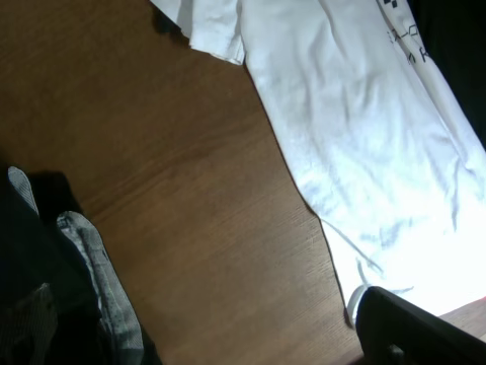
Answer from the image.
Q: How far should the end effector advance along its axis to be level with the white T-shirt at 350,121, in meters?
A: 0.28 m along the approach axis.
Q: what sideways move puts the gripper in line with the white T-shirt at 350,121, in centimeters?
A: Estimate: 16 cm right.
